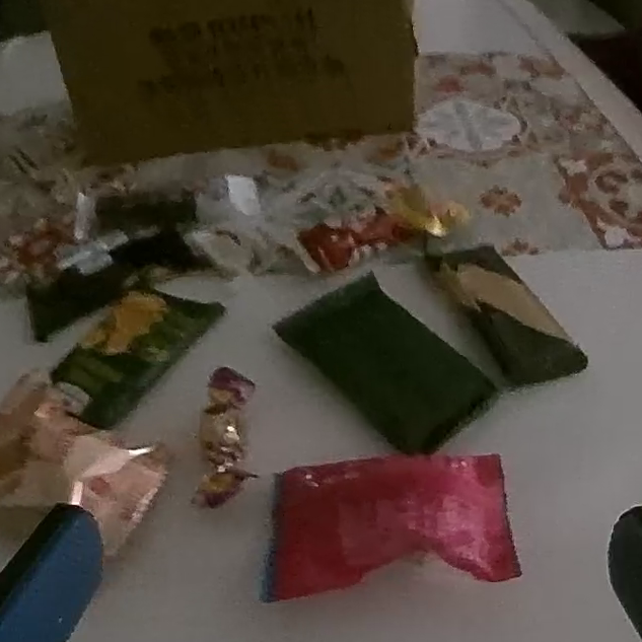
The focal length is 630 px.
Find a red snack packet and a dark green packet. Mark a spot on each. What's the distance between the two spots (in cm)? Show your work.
Red snack packet: at (344, 519), depth ≈ 18.5 cm
Dark green packet: at (417, 391), depth ≈ 23.8 cm
Offset across the image ≈ 4.3 cm
Depth offset = 23.8 - 18.5 = 5.3 cm
Straight-line distance = sqrt(offset across the image^2 + depth offset^2) = sqrt(4.3^2 + 5.3^2) = 6.8 cm
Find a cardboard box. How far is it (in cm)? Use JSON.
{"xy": [242, 24], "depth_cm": 34.1}
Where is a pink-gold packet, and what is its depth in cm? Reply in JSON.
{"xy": [33, 455], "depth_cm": 19.6}
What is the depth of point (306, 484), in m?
0.208
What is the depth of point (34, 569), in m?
0.080
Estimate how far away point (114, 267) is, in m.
0.307
